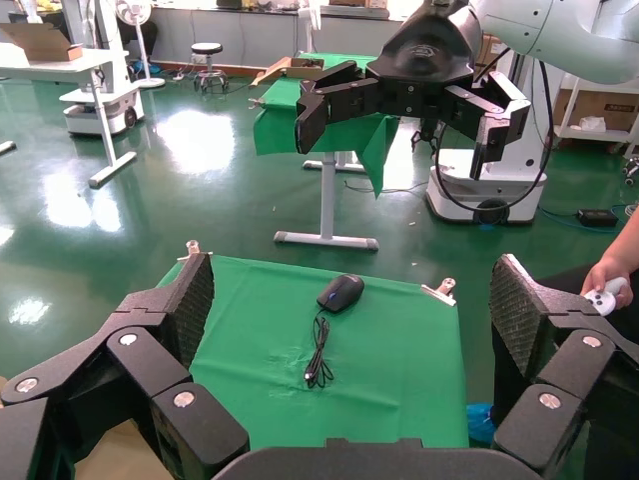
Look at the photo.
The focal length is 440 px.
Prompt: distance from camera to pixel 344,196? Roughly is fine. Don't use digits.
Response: Two hundred eighty-four centimetres.

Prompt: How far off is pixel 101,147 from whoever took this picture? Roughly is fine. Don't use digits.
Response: Three hundred fifty centimetres.

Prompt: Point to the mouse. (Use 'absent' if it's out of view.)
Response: 341,293

